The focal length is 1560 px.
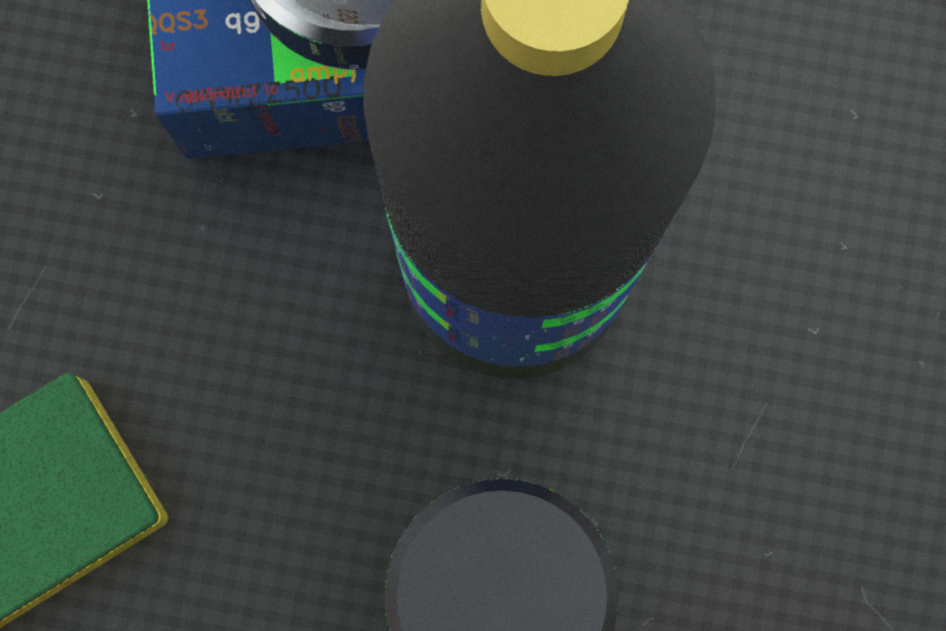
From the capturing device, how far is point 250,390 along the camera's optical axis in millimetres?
612

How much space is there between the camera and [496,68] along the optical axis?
33.4 cm

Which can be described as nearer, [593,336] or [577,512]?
[577,512]

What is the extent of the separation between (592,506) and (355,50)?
0.197 m

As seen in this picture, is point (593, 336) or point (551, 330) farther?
point (593, 336)

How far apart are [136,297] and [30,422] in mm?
66

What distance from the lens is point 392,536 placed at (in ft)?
1.977

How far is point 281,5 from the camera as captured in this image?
1.749 feet

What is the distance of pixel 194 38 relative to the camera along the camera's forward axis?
56.8 centimetres

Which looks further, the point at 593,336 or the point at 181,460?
the point at 181,460

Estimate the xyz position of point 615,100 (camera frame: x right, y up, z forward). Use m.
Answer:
(0.031, 0.047, 0.344)

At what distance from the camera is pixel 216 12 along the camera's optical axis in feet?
1.868

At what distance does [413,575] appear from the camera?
1.614 ft

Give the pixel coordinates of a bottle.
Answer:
(532, 164)

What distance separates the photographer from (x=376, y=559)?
0.601 metres

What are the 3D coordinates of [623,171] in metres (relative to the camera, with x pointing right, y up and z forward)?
(0.035, 0.033, 0.362)

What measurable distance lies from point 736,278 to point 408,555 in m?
0.199

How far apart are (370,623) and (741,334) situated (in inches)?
7.20
